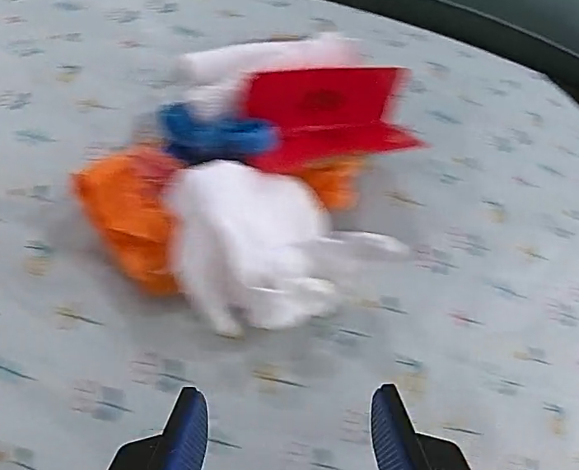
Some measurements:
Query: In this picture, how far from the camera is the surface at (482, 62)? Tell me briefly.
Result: Somewhere near 412 mm.
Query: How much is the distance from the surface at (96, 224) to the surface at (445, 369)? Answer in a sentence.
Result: I'd say 189 mm.
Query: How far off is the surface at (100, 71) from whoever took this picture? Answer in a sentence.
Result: The surface at (100, 71) sits about 301 mm away.
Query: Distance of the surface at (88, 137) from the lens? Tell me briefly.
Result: Close to 273 mm.
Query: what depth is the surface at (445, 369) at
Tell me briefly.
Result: Estimated at 250 mm.
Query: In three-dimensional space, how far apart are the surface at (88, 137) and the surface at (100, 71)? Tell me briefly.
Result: Approximately 58 mm.
